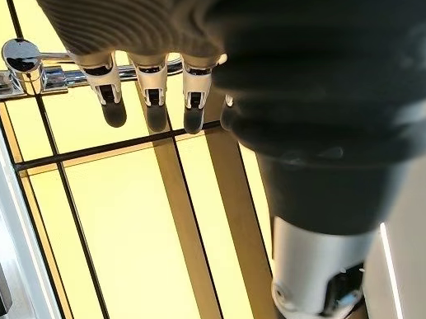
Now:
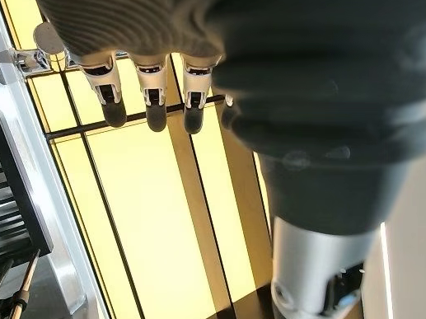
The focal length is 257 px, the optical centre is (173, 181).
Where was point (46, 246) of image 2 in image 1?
[0, 303]
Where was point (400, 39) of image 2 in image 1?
on the gripper
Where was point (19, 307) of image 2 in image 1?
out of view
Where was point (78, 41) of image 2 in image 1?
on the gripper
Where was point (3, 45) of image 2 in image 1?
out of view
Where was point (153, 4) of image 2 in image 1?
on the gripper
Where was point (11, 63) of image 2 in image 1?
out of view
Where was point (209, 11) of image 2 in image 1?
on the gripper
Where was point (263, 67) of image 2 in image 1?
on the gripper
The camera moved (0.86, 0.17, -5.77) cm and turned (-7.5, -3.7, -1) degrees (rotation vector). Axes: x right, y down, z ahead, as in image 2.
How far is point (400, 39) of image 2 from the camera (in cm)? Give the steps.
Match in image 1: it moves with the camera, so can't triangulate
Depth ≈ 4.5 cm
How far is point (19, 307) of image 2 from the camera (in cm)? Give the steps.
Match in image 1: out of view, so can't triangulate
Depth ≈ 23.8 cm
